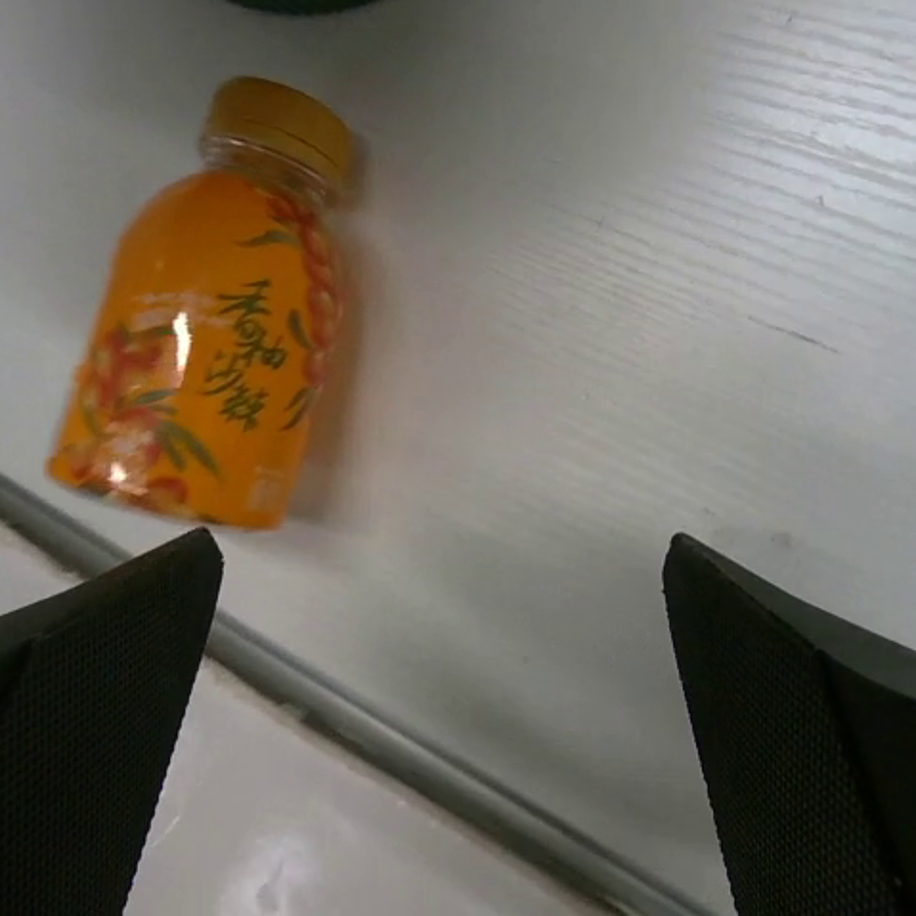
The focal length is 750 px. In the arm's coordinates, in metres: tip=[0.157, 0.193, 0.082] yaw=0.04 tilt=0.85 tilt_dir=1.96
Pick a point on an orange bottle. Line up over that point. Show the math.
Orange bottle: at (211, 362)
Where the gripper would land: (533, 507)
Gap right in the image ~ -0.064 m
Gap up in the image ~ 0.038 m
Image right, in the arm's axes = (cos(yaw), sin(yaw)) = (cos(0.04), sin(0.04)) = (0.999, 0.040)
Image up, in the arm's axes = (-sin(yaw), cos(yaw)) = (-0.040, 0.999)
Move = gap right * image right + gap up * image up = -0.064 * (0.999, 0.040) + 0.038 * (-0.040, 0.999) = (-0.065, 0.035) m
New position = tip + move = (0.157, 0.193) + (-0.065, 0.035) = (0.092, 0.228) m
Distance to move = sqrt((-0.065)**2 + 0.035**2) = 0.074 m
Lined up to begin with (within 0.02 m)? 0.074 >= 0.02, so no
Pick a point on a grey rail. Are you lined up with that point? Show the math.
Grey rail: at (394, 735)
Where the gripper would land: (533, 507)
Gap right in the image ~ -0.044 m
Gap up in the image ~ -0.076 m
Image right, in the arm's axes = (cos(yaw), sin(yaw)) = (cos(0.04), sin(0.04)) = (0.999, 0.040)
Image up, in the arm's axes = (-sin(yaw), cos(yaw)) = (-0.040, 0.999)
Move = gap right * image right + gap up * image up = -0.044 * (0.999, 0.040) + (-0.076) * (-0.040, 0.999) = (-0.041, -0.078) m
New position = tip + move = (0.157, 0.193) + (-0.041, -0.078) = (0.116, 0.115) m
Distance to move = sqrt((-0.041)**2 + (-0.078)**2) = 0.088 m
Lined up (within 0.02 m)? 0.088 >= 0.02, so no
